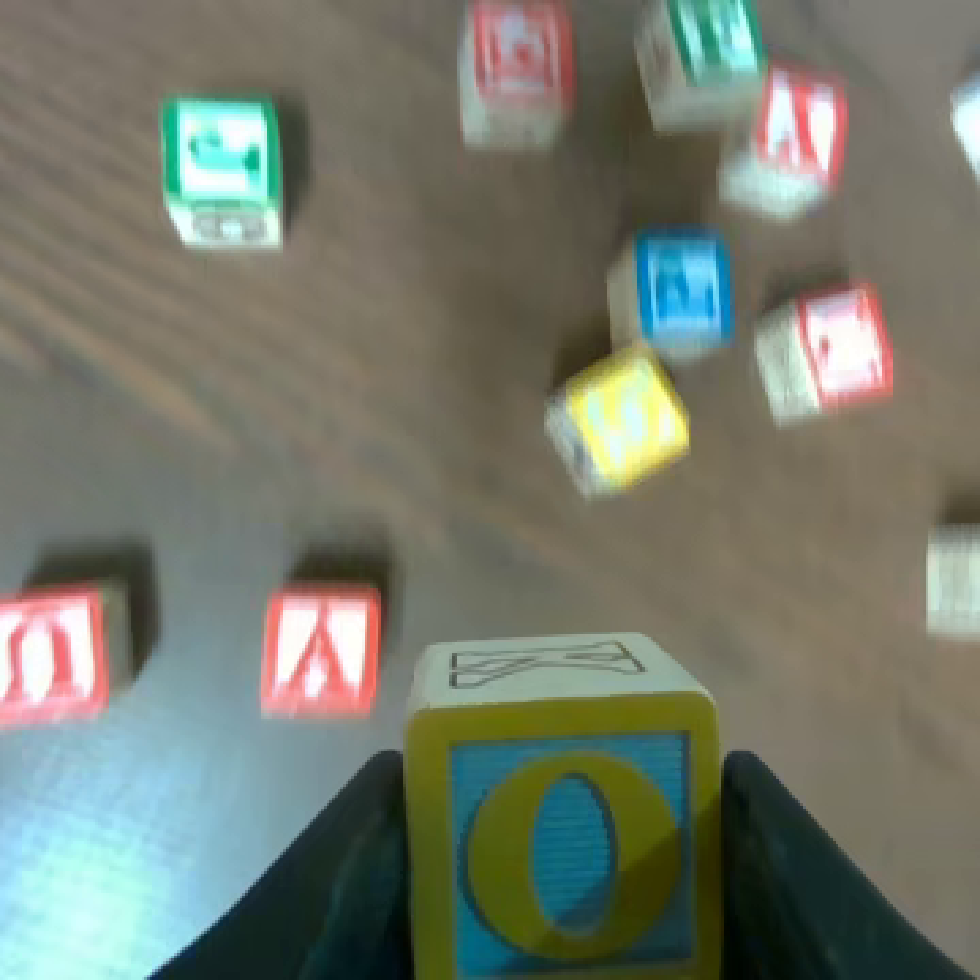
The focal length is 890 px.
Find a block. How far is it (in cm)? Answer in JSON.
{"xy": [559, 725], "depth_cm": 8.1}
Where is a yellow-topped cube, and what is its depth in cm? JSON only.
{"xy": [613, 420], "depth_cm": 26.2}
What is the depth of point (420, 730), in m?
0.080
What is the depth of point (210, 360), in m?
0.266
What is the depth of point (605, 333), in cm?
29.5
